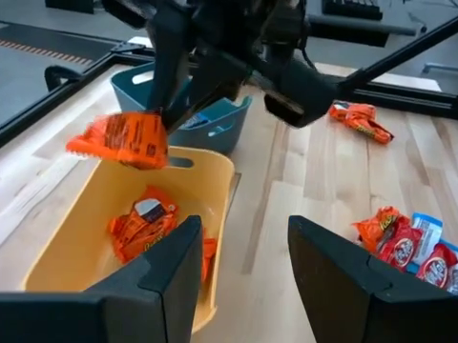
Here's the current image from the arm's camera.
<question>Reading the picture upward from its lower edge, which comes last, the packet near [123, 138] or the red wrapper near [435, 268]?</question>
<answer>The packet.</answer>
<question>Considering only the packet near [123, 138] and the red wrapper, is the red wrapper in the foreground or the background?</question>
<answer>The background.</answer>
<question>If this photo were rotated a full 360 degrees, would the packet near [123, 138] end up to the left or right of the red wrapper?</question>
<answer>Left.</answer>
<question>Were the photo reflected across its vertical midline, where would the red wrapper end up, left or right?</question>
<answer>Left.</answer>
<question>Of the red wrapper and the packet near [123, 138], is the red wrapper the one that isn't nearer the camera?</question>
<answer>Yes.</answer>
